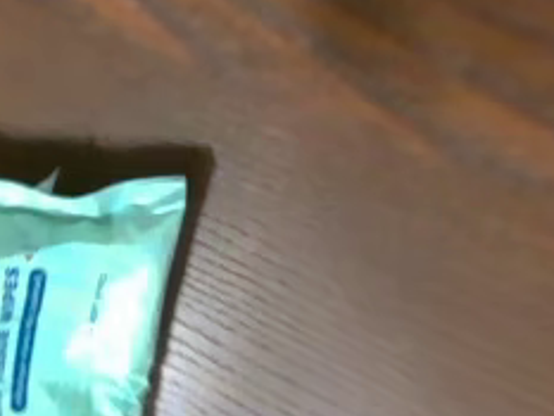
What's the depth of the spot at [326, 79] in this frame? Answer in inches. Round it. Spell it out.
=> nine inches
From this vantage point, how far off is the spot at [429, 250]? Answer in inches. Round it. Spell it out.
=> nine inches
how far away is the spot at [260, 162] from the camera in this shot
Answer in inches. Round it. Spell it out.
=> nine inches
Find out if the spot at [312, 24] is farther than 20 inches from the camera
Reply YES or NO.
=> NO
